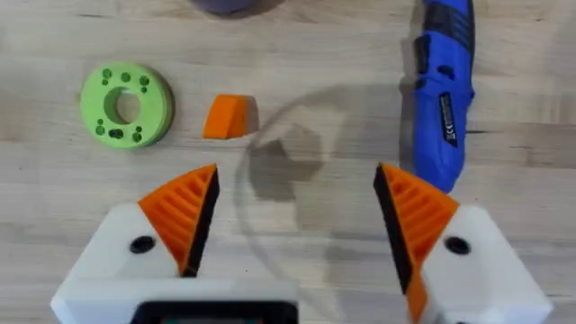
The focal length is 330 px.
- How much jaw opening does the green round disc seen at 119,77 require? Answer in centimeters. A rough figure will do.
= 9
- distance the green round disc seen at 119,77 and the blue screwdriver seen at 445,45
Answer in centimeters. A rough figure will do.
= 32
